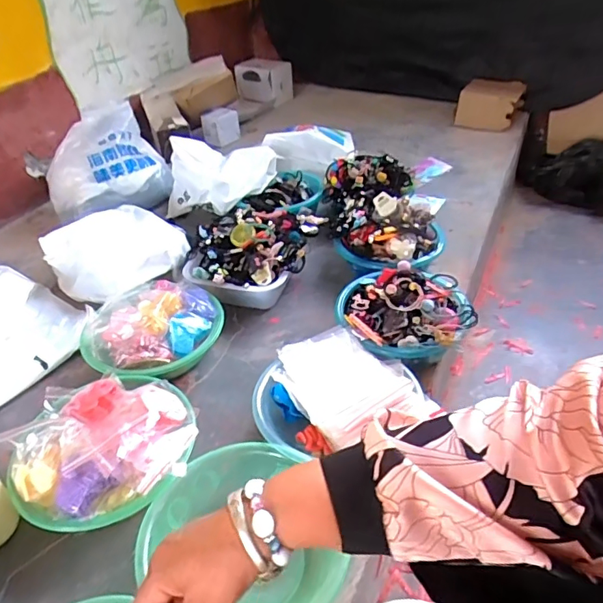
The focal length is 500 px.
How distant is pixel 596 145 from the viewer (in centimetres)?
158.8

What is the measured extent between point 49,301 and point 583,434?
0.990 m

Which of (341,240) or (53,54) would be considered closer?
(341,240)

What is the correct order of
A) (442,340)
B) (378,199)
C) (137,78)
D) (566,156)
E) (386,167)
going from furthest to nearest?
(137,78), (566,156), (386,167), (378,199), (442,340)

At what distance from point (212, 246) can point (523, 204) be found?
1.106 metres

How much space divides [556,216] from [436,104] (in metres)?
0.769

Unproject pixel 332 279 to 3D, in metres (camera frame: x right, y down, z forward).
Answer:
(0.066, -0.047, 1.063)

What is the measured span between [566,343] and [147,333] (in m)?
0.920

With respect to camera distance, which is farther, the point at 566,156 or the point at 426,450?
the point at 566,156

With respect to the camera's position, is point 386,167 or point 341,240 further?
point 386,167

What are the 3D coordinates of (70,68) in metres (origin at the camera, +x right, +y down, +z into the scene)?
(-0.699, -0.706, 1.508)

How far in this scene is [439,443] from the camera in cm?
34.0

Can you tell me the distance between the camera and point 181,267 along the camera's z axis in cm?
103.9

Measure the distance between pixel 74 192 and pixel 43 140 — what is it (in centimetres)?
26.8

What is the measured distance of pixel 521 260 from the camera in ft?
4.707

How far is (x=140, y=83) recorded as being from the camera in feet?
5.784

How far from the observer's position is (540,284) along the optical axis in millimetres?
1338

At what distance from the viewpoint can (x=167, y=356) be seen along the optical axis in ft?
2.655

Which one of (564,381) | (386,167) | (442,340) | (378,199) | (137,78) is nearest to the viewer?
(564,381)

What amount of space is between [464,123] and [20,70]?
4.477ft

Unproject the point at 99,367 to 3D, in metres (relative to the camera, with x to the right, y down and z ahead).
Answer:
(-0.326, 0.107, 0.806)

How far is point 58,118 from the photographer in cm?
148.2

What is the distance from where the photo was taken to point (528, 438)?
328 millimetres
